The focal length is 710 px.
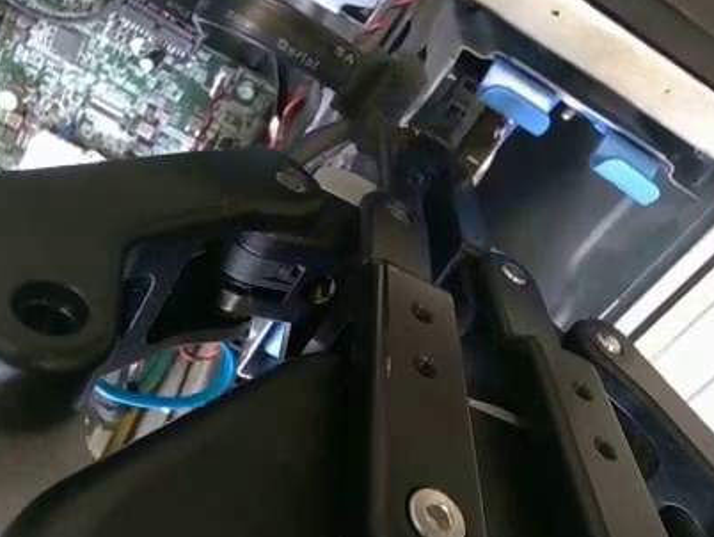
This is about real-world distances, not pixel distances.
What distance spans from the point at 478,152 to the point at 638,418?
7.2 cm

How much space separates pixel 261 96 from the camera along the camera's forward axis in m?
0.296

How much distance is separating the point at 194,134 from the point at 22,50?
0.078 m

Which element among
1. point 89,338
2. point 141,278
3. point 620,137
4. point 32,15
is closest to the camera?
point 89,338

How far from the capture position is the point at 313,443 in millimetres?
79

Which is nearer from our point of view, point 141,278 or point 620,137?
point 141,278

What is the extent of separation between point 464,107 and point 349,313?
0.073m

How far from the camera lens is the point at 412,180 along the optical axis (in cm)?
14.1

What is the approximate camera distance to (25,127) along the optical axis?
312mm

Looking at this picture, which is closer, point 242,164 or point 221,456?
point 221,456

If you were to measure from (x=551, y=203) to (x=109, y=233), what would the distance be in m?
0.172

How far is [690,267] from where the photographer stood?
15.8 centimetres

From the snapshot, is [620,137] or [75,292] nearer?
[75,292]

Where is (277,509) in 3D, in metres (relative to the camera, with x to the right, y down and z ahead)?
(-0.008, 0.023, 0.070)

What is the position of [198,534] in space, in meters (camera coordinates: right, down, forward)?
(-0.014, 0.023, 0.065)

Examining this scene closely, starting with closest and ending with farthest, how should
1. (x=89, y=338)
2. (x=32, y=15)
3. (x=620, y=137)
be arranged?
(x=89, y=338) < (x=620, y=137) < (x=32, y=15)

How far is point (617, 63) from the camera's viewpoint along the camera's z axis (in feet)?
0.423

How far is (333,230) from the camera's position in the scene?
11.6 centimetres

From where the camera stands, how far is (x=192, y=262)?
0.108m

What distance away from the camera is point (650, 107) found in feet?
0.438

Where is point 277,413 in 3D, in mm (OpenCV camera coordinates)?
(-9, 16, 80)

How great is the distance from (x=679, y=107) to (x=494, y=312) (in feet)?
0.193
